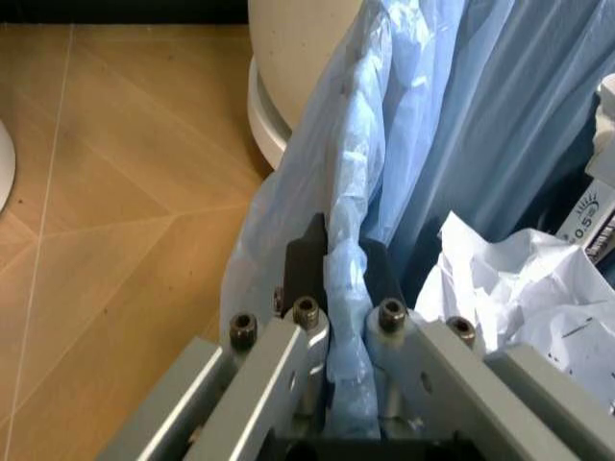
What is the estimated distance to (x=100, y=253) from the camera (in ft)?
1.549

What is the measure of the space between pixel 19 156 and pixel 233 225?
368 mm

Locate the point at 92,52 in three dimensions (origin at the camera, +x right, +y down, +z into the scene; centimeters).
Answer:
(-45.7, -28.9, 66.5)

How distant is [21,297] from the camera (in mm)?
425

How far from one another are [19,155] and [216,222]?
341mm

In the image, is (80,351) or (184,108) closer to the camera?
(80,351)

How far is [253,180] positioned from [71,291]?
0.312 meters

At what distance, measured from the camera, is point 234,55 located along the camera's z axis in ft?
2.440

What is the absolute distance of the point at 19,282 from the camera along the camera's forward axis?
43.3 centimetres

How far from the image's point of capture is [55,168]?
1.714 ft

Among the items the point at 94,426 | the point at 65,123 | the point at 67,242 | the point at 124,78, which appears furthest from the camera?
the point at 124,78

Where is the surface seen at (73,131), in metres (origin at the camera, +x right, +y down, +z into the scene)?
(-0.422, -0.137, 0.563)

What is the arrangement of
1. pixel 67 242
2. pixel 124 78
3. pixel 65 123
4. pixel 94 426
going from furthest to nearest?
pixel 124 78 > pixel 65 123 > pixel 67 242 > pixel 94 426

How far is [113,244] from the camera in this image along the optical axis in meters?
0.482

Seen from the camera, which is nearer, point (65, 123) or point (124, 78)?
point (65, 123)

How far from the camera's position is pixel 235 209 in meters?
0.555

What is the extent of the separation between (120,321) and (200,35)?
55.4 cm

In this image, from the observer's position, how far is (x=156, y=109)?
62.5cm

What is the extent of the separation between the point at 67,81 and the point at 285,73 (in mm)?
494

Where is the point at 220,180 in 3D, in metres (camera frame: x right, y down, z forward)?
(-0.155, -0.071, 0.577)

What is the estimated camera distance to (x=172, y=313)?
45.3 cm

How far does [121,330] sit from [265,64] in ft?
1.136
